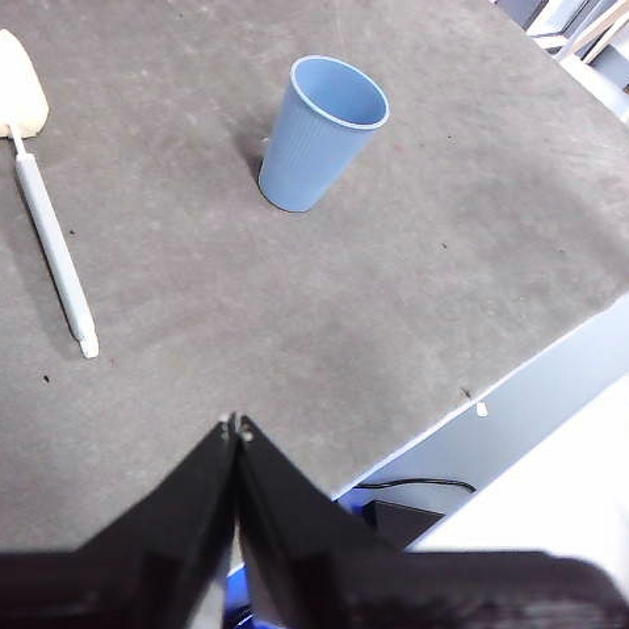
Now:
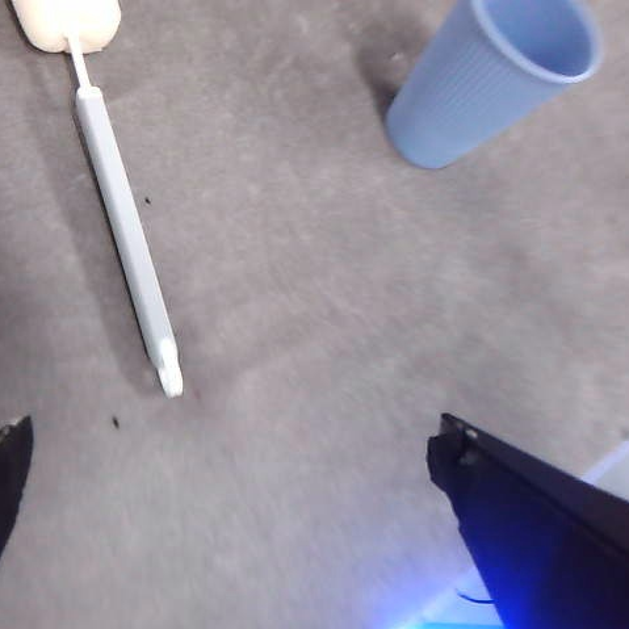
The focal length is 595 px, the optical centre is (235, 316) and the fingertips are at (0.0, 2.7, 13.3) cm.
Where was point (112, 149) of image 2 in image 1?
[42, 193]
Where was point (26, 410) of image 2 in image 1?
out of view
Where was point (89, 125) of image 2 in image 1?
[25, 178]
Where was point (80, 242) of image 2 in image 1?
[19, 259]
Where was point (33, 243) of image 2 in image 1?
out of view
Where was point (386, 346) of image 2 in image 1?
[264, 329]
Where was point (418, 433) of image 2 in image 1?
[291, 389]
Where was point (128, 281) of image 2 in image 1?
[56, 281]
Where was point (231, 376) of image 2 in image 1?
[139, 348]
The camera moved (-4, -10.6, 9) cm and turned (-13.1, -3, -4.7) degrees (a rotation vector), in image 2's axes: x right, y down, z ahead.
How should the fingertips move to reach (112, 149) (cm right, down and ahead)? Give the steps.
Same point in image 1: (42, 193)
Lens distortion: small
With the camera's turn undone = (42, 193) rotated by (13.1, 3, 4.7) degrees = (79, 29)
Shift in y = 29 - 149 = -120 px
Pixels from centre = 29 - 316 = -287 px
Depth = (focal length * move down - pixels from centre * move ahead) / shift = (595 * (-10.6) - (-287) * 9) / (-120) = (-6307 - (-2583)) / (-120) = -3724 / (-120) = 31.0 cm
Right of the camera = (x - centre x) * depth / focal length = (112 - 235) * 31.0 / 595 = -6.4 cm
Down from the camera = (y - centre y) * depth / focal length = (149 - 316) * 31.0 / 595 = -8.7 cm
From the fingertips = (right, down, depth) - fingertips = (-6.4, -8.7, 31.0) - (0.0, 2.7, 13.3) = (-6.4, -11.4, 17.7) cm
Would closing now pinch that exact spot? no
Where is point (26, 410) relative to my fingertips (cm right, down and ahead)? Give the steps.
Same point in image 1: out of view, so can't triangulate
Depth ~ 27.3 cm
Right of the camera = (x - centre x) * depth / focal length = (26 - 235) * 27.3 / 595 = -9.6 cm
Down from the camera = (y - centre y) * depth / focal length = (410 - 316) * 27.3 / 595 = 4.3 cm
From the fingertips = (right, down, depth) - fingertips = (-9.6, 4.3, 27.3) - (0.0, 2.7, 13.3) = (-9.6, 1.6, 14.0) cm
Would closing now pinch that exact spot? no
